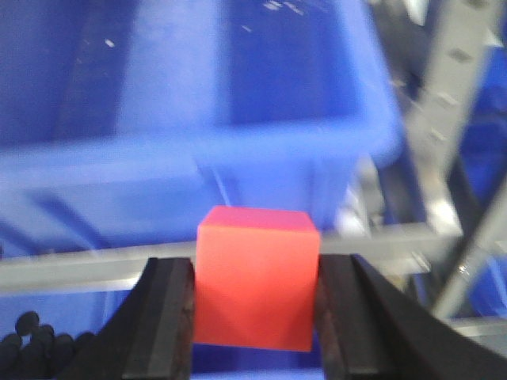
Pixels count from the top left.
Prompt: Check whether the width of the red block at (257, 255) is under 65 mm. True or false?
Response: True.

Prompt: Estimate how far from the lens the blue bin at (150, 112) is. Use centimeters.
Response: 48.0 cm.

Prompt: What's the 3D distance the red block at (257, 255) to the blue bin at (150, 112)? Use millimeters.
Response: 410 mm.

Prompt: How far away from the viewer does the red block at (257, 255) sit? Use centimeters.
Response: 10.2 cm.

